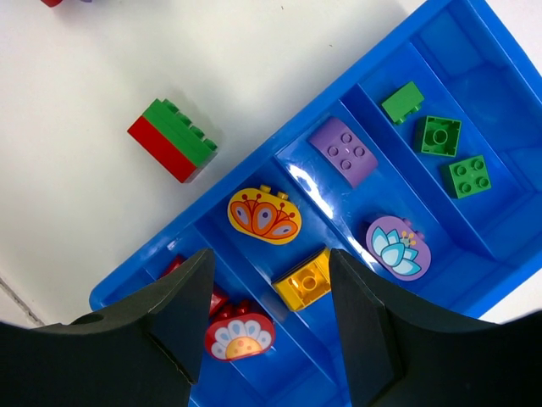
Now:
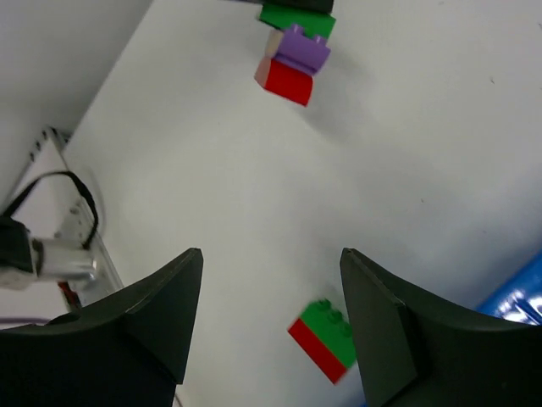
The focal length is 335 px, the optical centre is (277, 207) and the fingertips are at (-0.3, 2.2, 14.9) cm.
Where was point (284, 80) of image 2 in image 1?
out of view
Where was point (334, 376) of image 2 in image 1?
[181, 175]
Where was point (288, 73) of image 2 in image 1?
out of view
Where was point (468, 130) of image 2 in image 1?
out of view
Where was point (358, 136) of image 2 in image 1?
out of view
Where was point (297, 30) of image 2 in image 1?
out of view
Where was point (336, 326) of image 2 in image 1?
[186, 125]
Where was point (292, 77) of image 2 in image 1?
out of view
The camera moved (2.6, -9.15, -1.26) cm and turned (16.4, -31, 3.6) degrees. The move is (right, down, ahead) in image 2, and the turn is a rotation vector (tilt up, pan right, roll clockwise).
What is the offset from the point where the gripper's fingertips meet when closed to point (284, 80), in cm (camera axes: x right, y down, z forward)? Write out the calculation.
Same point in image 1: out of view, so can't triangulate
Estimated depth ≈ 21.3 cm
Right of the camera = (x − centre x) × depth / focal length = (284 − 277) × 21.3 / 335 = 0.4 cm
Down from the camera = (y − centre y) × depth / focal length = (80 − 207) × 21.3 / 335 = -8.1 cm
Offset = (right, down, depth) − fingertips = (0.4, -8.1, 21.3) − (-0.3, 2.2, 14.9) = (0.7, -10.3, 6.4) cm
Between the fingers? no
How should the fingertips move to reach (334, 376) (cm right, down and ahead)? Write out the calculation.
Same point in image 1: (181, 175)
Lens distortion: small
With the camera's turn undone = (181, 175) rotated by (-16.4, 31, -3.6) degrees = (369, 274)
Disparity in y = 274 − 376 = -102 px
Pixels from centre = 274 − 207 = 67 px
Depth = (focal length × move down − pixels from centre × move ahead) / disparity = (335 × (-9.15) − 67 × (-1.26)) / (-102) = (-3065.25 − (-84.42)) / (-102) = -2980.83 / (-102) = 29.2 cm
Right of the camera = (x − centre x) × depth / focal length = (334 − 277) × 29.2 / 335 = 5.0 cm
Down from the camera = (y − centre y) × depth / focal length = (376 − 207) × 29.2 / 335 = 14.7 cm
Offset = (right, down, depth) − fingertips = (5.0, 14.7, 29.2) − (-0.3, 2.2, 14.9) = (5.3, 12.5, 14.3) cm
Between the fingers? no
